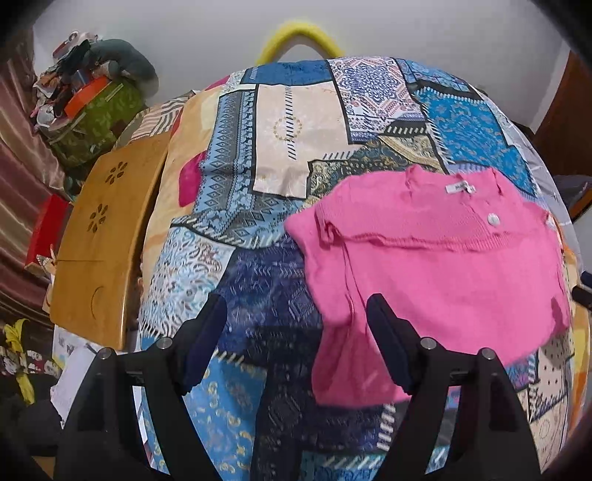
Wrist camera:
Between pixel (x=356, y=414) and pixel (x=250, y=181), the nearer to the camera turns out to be pixel (x=356, y=414).
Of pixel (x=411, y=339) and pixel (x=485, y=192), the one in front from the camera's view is pixel (x=411, y=339).
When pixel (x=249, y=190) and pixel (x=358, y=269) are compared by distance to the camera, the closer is pixel (x=358, y=269).
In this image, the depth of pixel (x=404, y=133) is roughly 323 mm.
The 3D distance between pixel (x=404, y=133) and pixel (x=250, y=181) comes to 267 mm.
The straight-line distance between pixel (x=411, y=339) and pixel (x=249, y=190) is 302 mm.
